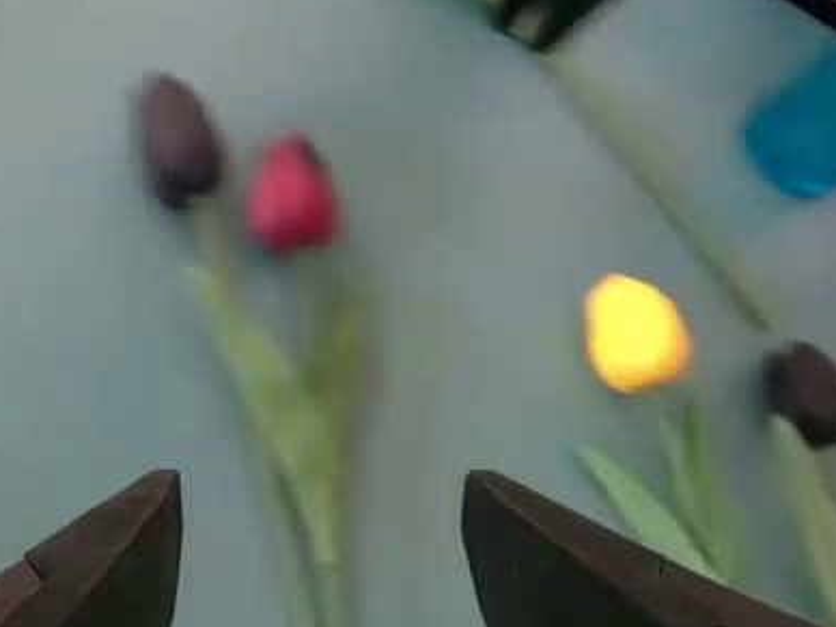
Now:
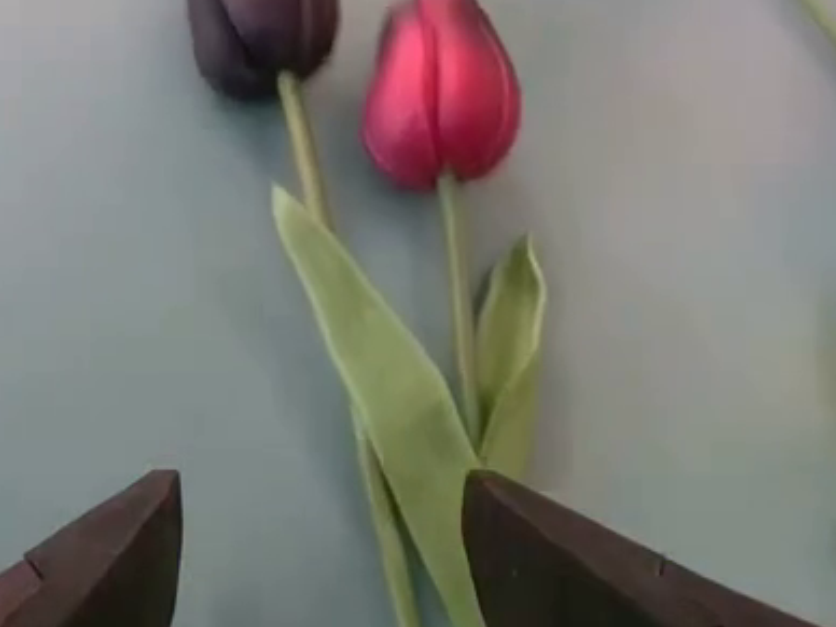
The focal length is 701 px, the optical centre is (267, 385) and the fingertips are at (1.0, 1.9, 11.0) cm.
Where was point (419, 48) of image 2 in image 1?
[274, 175]
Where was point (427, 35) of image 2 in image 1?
[279, 167]
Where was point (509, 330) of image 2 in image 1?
[342, 334]
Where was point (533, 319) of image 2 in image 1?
[355, 328]
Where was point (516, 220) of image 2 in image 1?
[352, 263]
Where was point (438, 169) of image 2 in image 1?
[289, 244]
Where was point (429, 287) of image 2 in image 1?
[292, 315]
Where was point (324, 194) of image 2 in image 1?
[224, 263]
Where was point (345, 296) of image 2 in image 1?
[236, 329]
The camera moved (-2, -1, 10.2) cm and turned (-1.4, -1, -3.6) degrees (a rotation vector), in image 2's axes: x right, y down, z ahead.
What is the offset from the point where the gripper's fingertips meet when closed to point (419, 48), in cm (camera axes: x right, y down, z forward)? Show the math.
In image 1: (274, 175)
Lens distortion: small
With the camera's turn undone = (274, 175) rotated by (1.4, 1, 3.6) degrees = (300, 157)
Parallax in x = 300 - 419 = -119 px
Pixels from centre = 300 - 267 = 33 px
Depth = (focal length * move right - pixels from centre * move ahead) / parallax = (701 * (-2) - 33 * 10.2) / (-119) = (-1402 - 336.6) / (-119) = -1738.6 / (-119) = 14.6 cm
Right of the camera = (x - centre x) * depth / focal length = (419 - 267) * 14.6 / 701 = 3.2 cm
Down from the camera = (y - centre y) * depth / focal length = (48 - 385) * 14.6 / 701 = -7.0 cm
From the fingertips = (right, down, depth) - fingertips = (3.2, -7.0, 14.6) - (1.0, 1.9, 11.0) = (2.2, -8.9, 3.6) cm
Would closing now pinch that exact spot? no
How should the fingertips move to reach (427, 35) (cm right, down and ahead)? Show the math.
In image 1: (279, 167)
Lens distortion: small
With the camera's turn undone = (279, 167) rotated by (1.4, 1, 3.6) degrees = (306, 150)
Parallax in x = 306 - 427 = -121 px
Pixels from centre = 306 - 267 = 39 px
Depth = (focal length * move right - pixels from centre * move ahead) / parallax = (701 * (-2) - 39 * 10.2) / (-121) = (-1402 - 397.8) / (-121) = -1799.8 / (-121) = 14.9 cm
Right of the camera = (x - centre x) * depth / focal length = (427 - 267) * 14.9 / 701 = 3.4 cm
Down from the camera = (y - centre y) * depth / focal length = (35 - 385) * 14.9 / 701 = -7.4 cm
From the fingertips = (right, down, depth) - fingertips = (3.4, -7.4, 14.9) - (1.0, 1.9, 11.0) = (2.4, -9.3, 3.9) cm
Would closing now pinch that exact spot? no
